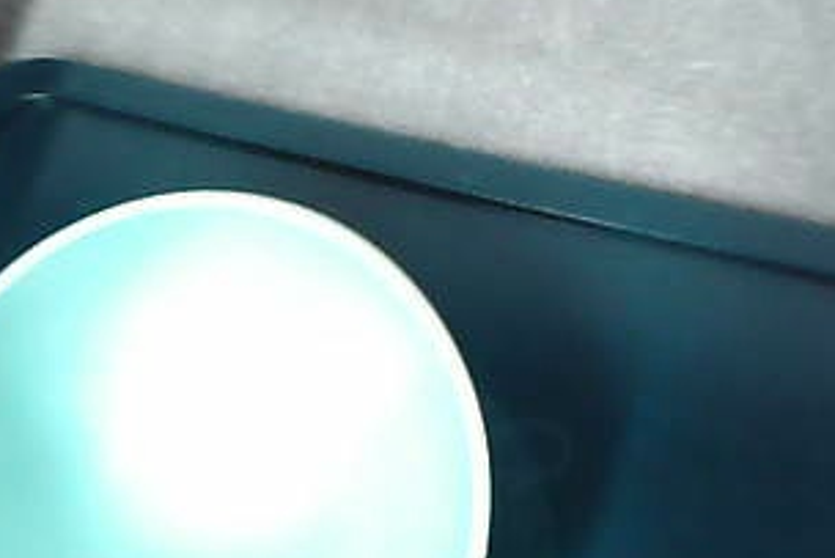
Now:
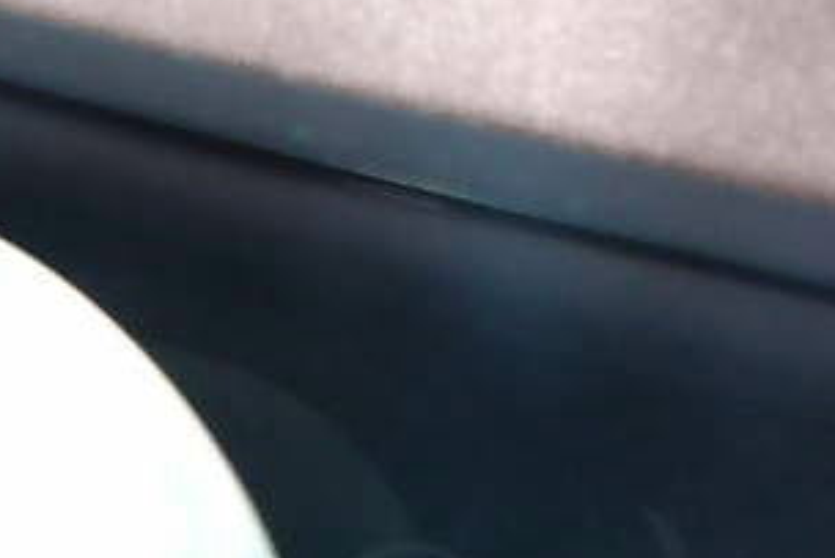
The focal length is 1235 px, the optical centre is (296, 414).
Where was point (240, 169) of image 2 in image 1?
[428, 201]
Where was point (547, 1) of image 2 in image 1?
[617, 103]
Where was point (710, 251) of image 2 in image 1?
[713, 245]
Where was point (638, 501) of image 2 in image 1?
[670, 393]
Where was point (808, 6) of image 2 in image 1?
[776, 105]
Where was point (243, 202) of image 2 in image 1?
[430, 221]
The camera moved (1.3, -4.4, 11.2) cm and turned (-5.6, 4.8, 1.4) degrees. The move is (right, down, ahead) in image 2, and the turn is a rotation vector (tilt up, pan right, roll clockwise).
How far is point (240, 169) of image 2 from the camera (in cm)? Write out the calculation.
Same point in image 1: (428, 201)
Lens distortion: small
With the camera's turn undone = (428, 201) rotated by (5.6, -4.8, -1.4) degrees = (319, 74)
Disparity in y = 74 - 169 = -95 px
Pixels from centre = 74 - 414 = -340 px
Depth = (focal length × move down - pixels from centre × move ahead) / disparity = (1235 × (-4.4) - (-340) × 11.2) / (-95) = (-5434 - (-3808)) / (-95) = -1626 / (-95) = 17.1 cm
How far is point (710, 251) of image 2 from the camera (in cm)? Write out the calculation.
Same point in image 1: (713, 245)
Lens distortion: small
With the camera's turn undone = (713, 245) rotated by (5.6, -4.8, -1.4) degrees = (601, 117)
Disparity in y = 117 - 251 = -134 px
Pixels from centre = 117 - 414 = -297 px
Depth = (focal length × move down - pixels from centre × move ahead) / disparity = (1235 × (-4.4) - (-297) × 11.2) / (-134) = (-5434 - (-3326.4)) / (-134) = -2107.6 / (-134) = 15.7 cm
